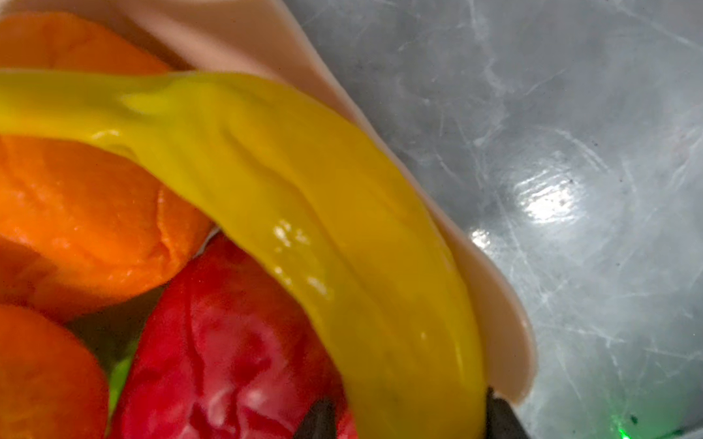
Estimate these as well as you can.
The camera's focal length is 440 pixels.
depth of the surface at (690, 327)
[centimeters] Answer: ~15.7 centimeters
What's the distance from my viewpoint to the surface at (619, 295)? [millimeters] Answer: ~157 millimeters
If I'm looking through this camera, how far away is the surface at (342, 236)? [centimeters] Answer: ~7.6 centimeters
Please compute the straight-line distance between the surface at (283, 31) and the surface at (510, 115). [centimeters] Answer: ~8.9 centimeters
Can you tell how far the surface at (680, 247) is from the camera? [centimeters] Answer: ~14.8 centimeters
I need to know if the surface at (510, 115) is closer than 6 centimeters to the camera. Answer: no
